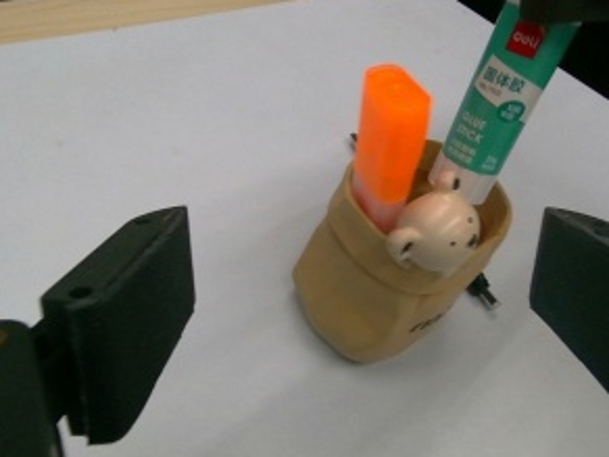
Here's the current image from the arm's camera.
1. which is nearer, the little tan cup seen at 382,293 or the orange marker seen at 391,136
(a) the little tan cup
(b) the orange marker
(b)
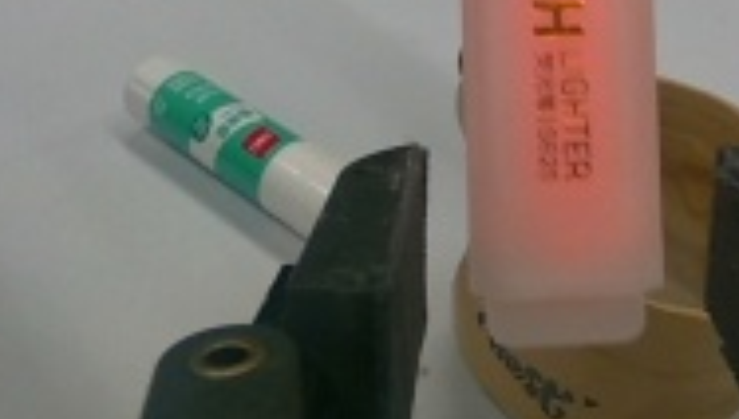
2. which is nearer, the orange highlighter seen at 555,49 or the small wooden holder seen at 646,393
(a) the small wooden holder
(b) the orange highlighter
(b)
